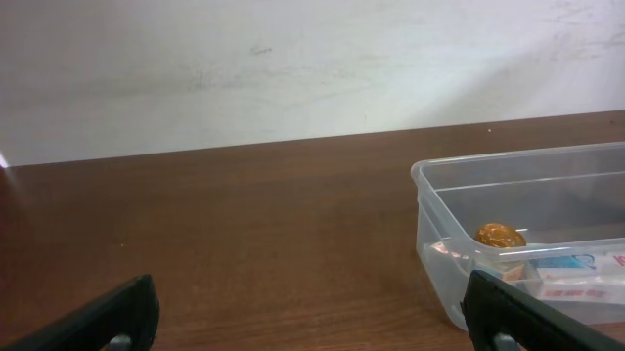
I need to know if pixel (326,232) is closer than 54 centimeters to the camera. yes
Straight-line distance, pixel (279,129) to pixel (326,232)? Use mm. 292 millimeters
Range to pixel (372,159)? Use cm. 53.7 centimeters
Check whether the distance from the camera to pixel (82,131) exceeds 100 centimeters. no
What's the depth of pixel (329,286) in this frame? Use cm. 31.5 centimeters
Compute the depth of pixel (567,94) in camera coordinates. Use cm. 62.9 centimeters
